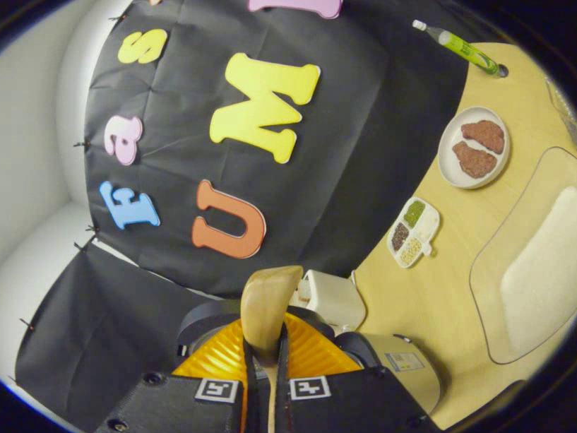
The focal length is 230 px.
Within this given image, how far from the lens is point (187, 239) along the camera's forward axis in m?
0.872

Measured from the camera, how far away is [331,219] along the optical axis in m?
0.728

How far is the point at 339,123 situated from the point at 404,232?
0.375 m

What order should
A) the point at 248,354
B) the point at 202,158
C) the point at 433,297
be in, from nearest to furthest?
1. the point at 248,354
2. the point at 433,297
3. the point at 202,158

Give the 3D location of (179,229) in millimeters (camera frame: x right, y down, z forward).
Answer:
(-438, 57, 857)

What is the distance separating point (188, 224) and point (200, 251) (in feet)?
0.464

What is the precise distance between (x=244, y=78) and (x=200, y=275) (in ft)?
2.897

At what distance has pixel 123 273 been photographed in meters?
0.907

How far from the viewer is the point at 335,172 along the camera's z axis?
658 millimetres

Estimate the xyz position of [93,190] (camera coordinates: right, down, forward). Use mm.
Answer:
(-955, -162, 829)

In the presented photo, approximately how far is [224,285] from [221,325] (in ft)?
2.468

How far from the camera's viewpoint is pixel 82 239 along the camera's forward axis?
961 millimetres

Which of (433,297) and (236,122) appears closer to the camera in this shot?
(433,297)

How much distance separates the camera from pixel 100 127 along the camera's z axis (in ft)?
2.196

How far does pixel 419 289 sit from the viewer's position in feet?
1.365

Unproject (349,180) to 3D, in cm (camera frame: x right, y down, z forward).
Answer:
(18.3, -12.0, 65.6)

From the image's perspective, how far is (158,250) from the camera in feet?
3.012

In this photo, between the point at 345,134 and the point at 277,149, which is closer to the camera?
the point at 345,134

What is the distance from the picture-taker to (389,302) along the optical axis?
0.500 m

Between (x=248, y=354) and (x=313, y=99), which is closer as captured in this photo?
(x=248, y=354)

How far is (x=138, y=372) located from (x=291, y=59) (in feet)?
4.680

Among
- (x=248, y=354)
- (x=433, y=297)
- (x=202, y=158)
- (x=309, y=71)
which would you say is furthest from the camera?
(x=202, y=158)

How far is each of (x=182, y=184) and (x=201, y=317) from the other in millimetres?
672
